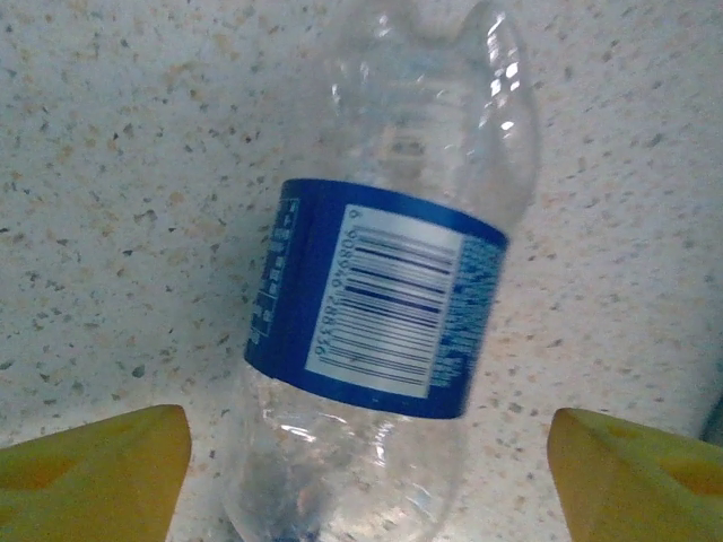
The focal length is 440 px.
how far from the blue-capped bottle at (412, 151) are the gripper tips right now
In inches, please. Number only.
2.3
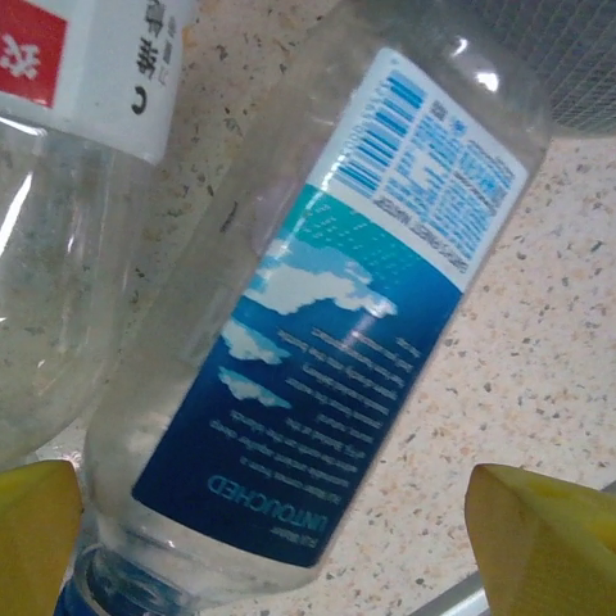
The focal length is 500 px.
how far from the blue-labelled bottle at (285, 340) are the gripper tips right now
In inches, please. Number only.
1.2
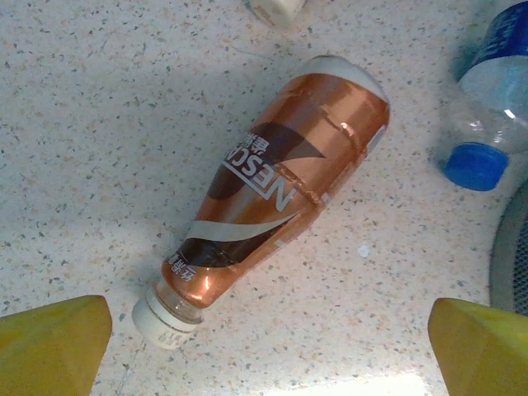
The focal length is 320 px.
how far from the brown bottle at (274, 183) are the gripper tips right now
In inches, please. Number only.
2.6
